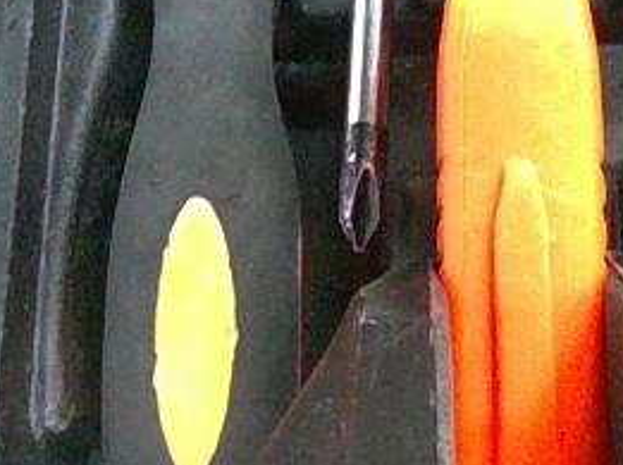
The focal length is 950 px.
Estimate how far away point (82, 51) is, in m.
0.110
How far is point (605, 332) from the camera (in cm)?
9.1
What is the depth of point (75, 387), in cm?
10.8
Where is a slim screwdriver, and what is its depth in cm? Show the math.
Location: (521, 237)
Edge pixels: (436, 178), (603, 171)
Apparent size = sqrt((603 - 436)^2 + (178 - 171)^2) = 167 px
Real size ≈ 1.6 cm
Depth = focal length * real size / apparent size = 950 * 1.6 / 167 = 9.1 cm
